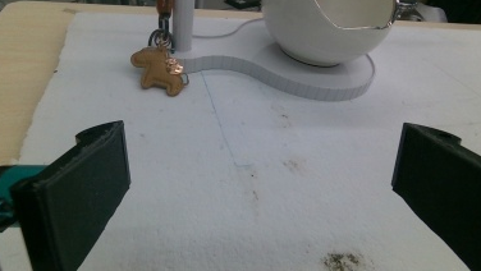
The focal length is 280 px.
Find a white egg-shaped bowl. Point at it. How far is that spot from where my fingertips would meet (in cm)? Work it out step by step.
Where the fingertips would meet: pixel (256, 135), depth ≈ 11.4 cm
White egg-shaped bowl: pixel (325, 22), depth ≈ 24.1 cm
Ahead = object depth - fingertip depth = 24.1 - 11.4 = 12.7 cm
Right of the fingertips ≈ 7.1 cm
Down from the fingertips ≈ -9.0 cm
Straight-line distance = √(ahead² + right² + down²) = √(12.7² + 7.1² + (-9.0)²) = 17.1 cm
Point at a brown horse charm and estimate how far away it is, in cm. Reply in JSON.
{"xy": [160, 72], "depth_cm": 25.1}
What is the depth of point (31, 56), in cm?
28.9
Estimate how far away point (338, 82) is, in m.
0.284
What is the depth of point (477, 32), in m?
0.544
